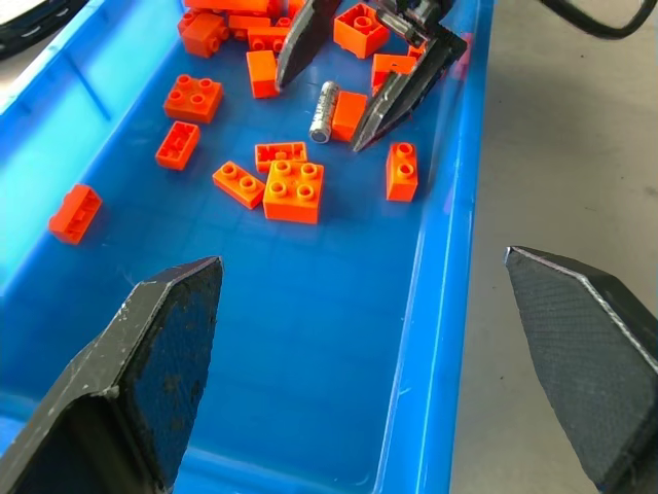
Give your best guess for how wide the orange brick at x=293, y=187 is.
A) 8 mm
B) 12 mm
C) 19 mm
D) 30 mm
D)
